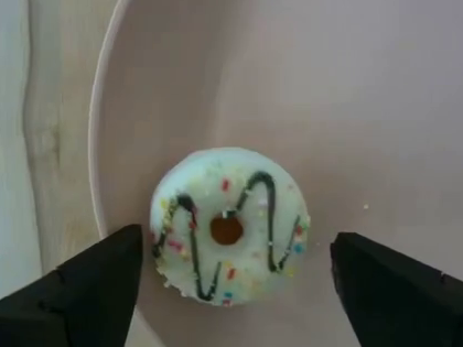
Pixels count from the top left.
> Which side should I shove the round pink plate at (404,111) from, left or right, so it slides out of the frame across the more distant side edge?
right
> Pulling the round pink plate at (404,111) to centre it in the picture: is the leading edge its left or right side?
left
